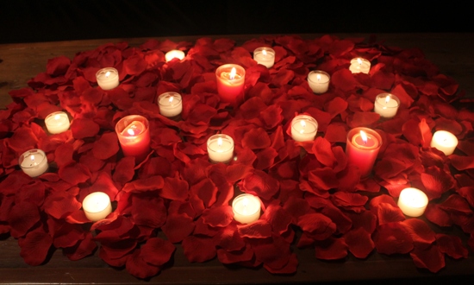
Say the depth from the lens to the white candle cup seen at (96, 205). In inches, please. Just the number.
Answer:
30.6
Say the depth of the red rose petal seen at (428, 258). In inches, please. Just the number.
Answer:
28.8
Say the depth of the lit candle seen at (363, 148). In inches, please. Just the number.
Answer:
30.9
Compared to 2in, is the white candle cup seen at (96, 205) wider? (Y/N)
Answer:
N
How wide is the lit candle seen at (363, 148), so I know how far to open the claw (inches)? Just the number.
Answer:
1.8
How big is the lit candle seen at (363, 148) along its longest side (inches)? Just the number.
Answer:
2.6
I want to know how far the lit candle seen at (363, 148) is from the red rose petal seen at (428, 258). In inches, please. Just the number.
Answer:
6.4
